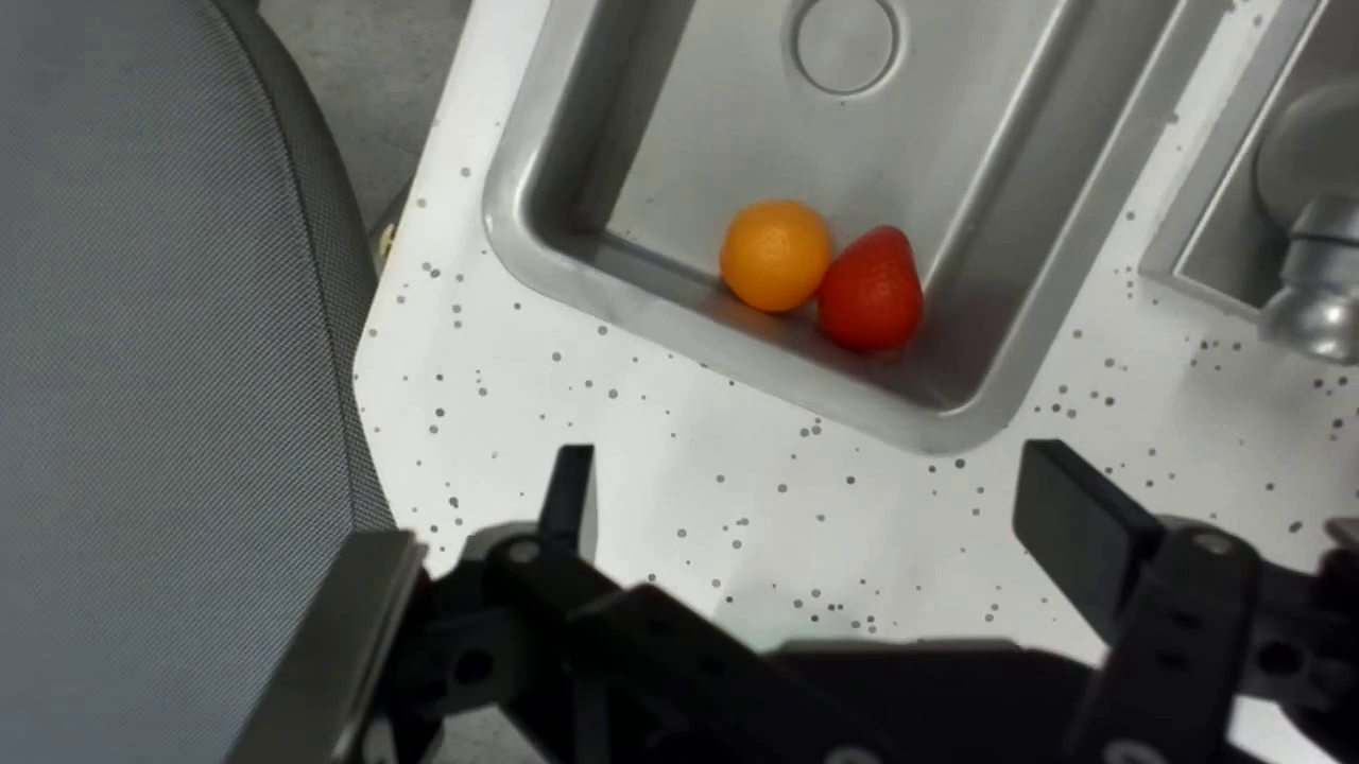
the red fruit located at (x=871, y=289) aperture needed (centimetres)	3.5
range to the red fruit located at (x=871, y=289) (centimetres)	25.8
